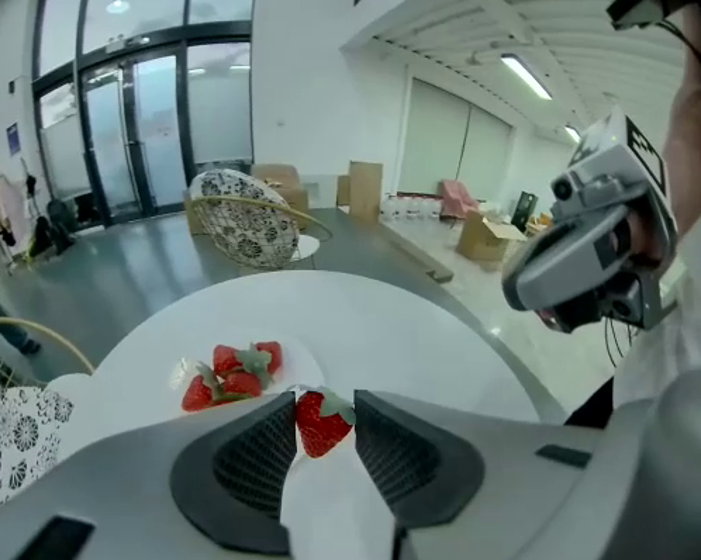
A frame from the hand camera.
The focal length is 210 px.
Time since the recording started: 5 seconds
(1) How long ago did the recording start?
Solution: 5 seconds ago
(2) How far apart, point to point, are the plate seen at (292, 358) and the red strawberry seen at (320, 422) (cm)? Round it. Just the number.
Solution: 11
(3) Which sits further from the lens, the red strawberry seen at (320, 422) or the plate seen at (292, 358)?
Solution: plate
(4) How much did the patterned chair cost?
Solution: Can't tell from the photo.
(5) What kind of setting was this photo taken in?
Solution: It was taken indoors, in a large room with white walls and glass doors.
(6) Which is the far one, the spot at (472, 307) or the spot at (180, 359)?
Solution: spot at (472, 307)
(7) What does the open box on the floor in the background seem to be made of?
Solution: It seems to be made of cardboard.
